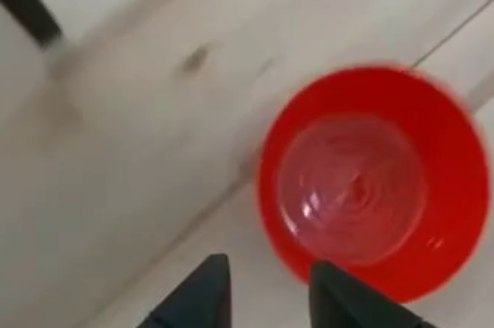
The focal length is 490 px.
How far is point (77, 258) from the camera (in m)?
0.267
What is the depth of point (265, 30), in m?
0.278
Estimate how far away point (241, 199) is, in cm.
27.6
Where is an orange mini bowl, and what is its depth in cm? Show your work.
Location: (372, 175)
Edge pixels: (262, 153), (488, 205)
Size in pixels = sqrt((488 - 262)^2 + (205 - 153)^2) = 232 px
Physical size ≈ 12.0 cm
Distance from the camera = focal length * physical size / size in pixels = 490 * 12.0 / 232 = 25.3 cm
